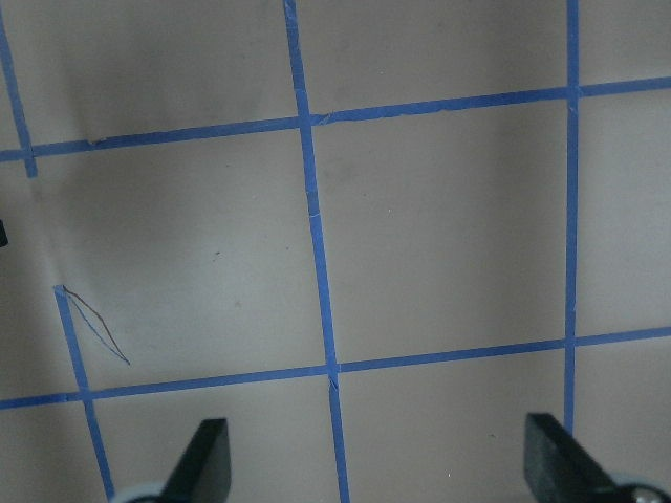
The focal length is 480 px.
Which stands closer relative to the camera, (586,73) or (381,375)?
(586,73)

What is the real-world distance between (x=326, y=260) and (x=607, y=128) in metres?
0.283

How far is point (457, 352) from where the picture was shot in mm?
485

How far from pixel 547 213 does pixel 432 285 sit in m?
0.127

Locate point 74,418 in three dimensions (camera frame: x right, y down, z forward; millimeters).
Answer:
(-270, 173, 489)

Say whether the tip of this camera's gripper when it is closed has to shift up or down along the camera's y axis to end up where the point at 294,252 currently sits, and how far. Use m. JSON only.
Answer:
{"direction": "up", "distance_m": 0.056}

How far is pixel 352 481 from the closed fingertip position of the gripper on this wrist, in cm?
40.4

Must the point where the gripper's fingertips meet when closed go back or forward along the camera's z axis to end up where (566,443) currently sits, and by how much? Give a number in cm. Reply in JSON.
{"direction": "back", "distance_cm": 3.5}

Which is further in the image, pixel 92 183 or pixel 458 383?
pixel 458 383

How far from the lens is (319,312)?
47.1 centimetres

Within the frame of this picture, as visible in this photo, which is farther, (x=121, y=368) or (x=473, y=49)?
(x=121, y=368)

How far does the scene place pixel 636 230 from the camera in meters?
0.461

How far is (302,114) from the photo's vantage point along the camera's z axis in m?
0.428

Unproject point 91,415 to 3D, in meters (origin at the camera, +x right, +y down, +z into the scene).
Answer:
(-0.253, 0.170, 0.489)

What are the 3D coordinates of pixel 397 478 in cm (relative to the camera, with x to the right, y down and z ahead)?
(6.0, 24.6, 51.7)

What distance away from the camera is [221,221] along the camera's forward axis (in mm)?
447

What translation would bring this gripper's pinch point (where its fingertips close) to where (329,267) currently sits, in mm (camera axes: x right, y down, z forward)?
(-22, -41, 301)

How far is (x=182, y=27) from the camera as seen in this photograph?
408 mm

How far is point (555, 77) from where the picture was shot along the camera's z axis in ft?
1.400

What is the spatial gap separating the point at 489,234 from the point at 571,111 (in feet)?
0.429

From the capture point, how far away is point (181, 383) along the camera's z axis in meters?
0.484

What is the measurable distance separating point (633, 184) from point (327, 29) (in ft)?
1.031

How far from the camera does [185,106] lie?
0.423 metres

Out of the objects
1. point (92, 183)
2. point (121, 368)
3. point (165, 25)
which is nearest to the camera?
point (165, 25)

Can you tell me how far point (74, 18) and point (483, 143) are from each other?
36.7cm

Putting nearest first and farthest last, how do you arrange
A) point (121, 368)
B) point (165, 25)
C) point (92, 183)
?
point (165, 25) → point (92, 183) → point (121, 368)
